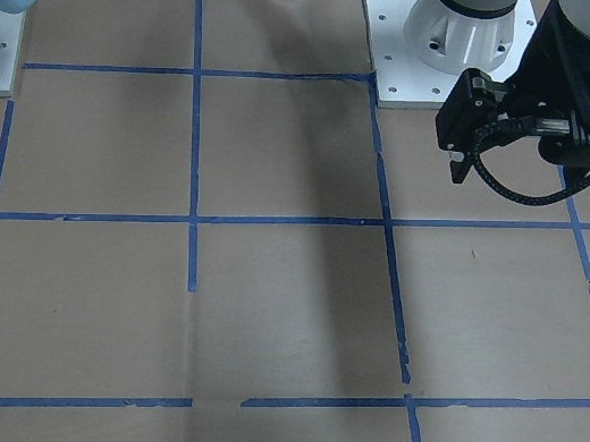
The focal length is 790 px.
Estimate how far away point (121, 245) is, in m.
0.946
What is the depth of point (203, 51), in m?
1.109
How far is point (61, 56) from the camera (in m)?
1.097
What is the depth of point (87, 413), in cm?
83.8
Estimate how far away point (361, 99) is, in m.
1.084
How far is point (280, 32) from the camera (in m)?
1.133
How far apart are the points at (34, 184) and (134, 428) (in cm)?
34.9
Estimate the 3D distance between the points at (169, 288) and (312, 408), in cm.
21.7
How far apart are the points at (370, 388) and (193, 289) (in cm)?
23.4
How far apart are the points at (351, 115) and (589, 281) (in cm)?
37.2
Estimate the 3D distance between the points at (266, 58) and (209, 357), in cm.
46.6
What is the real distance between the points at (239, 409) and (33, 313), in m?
0.262
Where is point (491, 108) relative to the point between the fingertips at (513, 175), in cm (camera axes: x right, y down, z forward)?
-4.3, -3.4, -8.5
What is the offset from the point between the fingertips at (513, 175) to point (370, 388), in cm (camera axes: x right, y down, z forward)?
-7.8, 20.1, 24.0
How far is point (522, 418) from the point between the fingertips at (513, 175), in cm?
34.2
